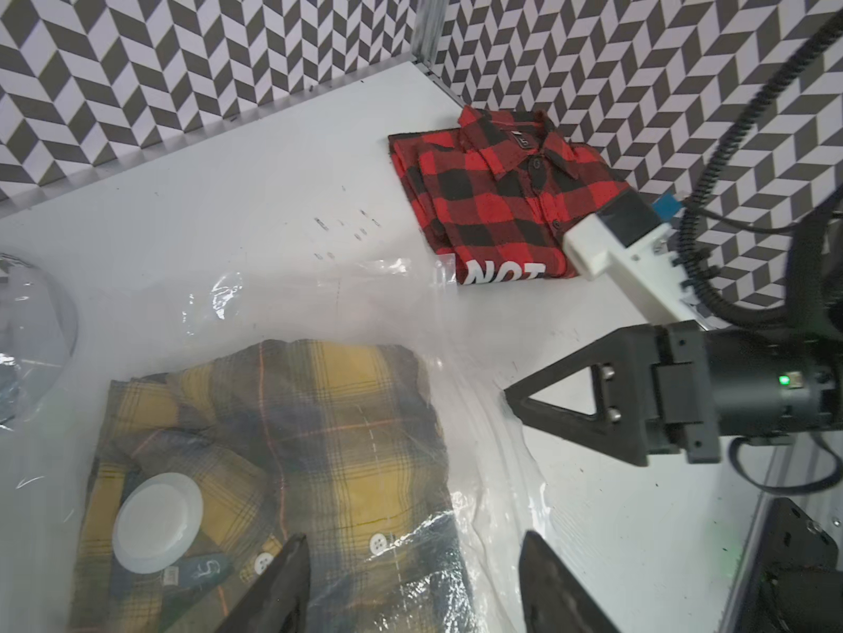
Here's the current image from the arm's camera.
**Question:** What is the depth value of the vacuum bag at x=486, y=454, in m? A rough figure will do.
**Answer:** 0.33 meters.

**Question:** What is the depth value of the yellow plaid shirt at x=300, y=427, in m? A rough figure will do.
**Answer:** 0.24 meters.

**Question:** In order to align with the yellow plaid shirt at x=300, y=427, should the arm translate left or right?
**Answer:** Left.

